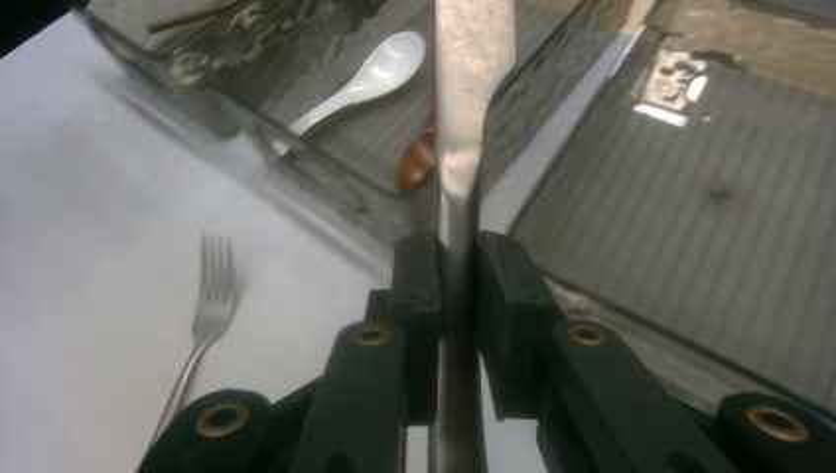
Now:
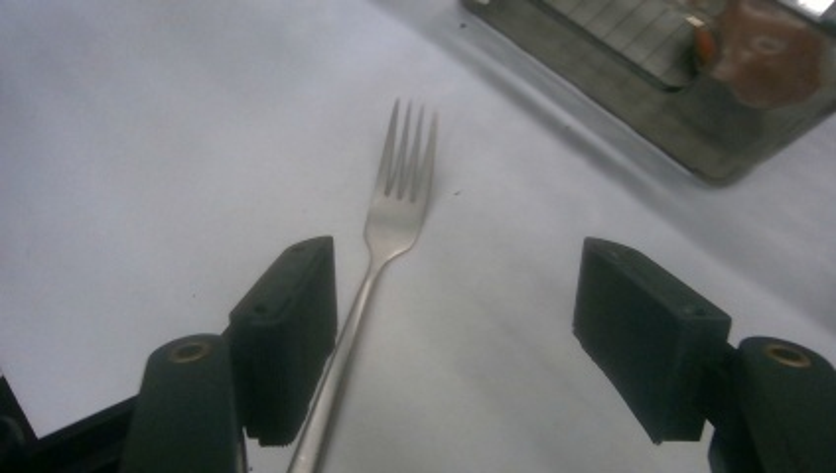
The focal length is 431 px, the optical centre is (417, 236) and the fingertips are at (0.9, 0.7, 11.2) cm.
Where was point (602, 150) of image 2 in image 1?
[353, 250]
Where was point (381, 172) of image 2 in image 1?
[202, 285]
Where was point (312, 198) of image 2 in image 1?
[157, 308]
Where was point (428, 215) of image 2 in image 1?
[237, 309]
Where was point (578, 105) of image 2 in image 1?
[338, 221]
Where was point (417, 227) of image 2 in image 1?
[228, 318]
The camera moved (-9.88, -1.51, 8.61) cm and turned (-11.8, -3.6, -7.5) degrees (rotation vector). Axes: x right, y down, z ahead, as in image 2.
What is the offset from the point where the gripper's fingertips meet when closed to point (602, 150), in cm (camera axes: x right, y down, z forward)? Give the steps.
Match in image 1: (353, 250)
Lens distortion: small
Corrected for the turn = (353, 250) rotated by (11.8, 3.6, 7.5) degrees = (384, 154)
Shift in x = 384 - 602 = -218 px
Pixels from centre = 384 - 417 = -33 px
Depth = (focal length · move right - pixels from centre · move ahead) / shift = (431 · (-9.88) - (-33) · 8.61) / (-218) = (-4258.28 - (-284.13)) / (-218) = -3974.15 / (-218) = 18.2 cm
Right of the camera = (x - centre x) · depth / focal length = (602 - 417) · 18.2 / 431 = 7.8 cm
Down from the camera = (y - centre y) · depth / focal length = (150 - 236) · 18.2 / 431 = -3.6 cm
Offset = (right, down, depth) - fingertips = (7.8, -3.6, 18.2) - (0.9, 0.7, 11.2) = (6.9, -4.3, 7.0) cm
Between the fingers? no
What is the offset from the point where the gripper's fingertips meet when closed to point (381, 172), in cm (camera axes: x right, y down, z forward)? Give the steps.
Match in image 1: (202, 285)
Lens distortion: small
Corrected for the turn = (202, 285) rotated by (11.8, 3.6, 7.5) degrees = (235, 170)
Shift in x = 235 - 381 = -146 px
Pixels from centre = 235 - 417 = -182 px
Depth = (focal length · move right - pixels from centre · move ahead) / shift = (431 · (-9.88) - (-182) · 8.61) / (-146) = (-4258.28 - (-1567.02)) / (-146) = -2691.26 / (-146) = 18.4 cm
Right of the camera = (x - centre x) · depth / focal length = (381 - 417) · 18.4 / 431 = -1.5 cm
Down from the camera = (y - centre y) · depth / focal length = (172 - 236) · 18.4 / 431 = -2.7 cm
Offset = (right, down, depth) - fingertips = (-1.5, -2.7, 18.4) - (0.9, 0.7, 11.2) = (-2.4, -3.4, 7.2) cm
Between the fingers? no
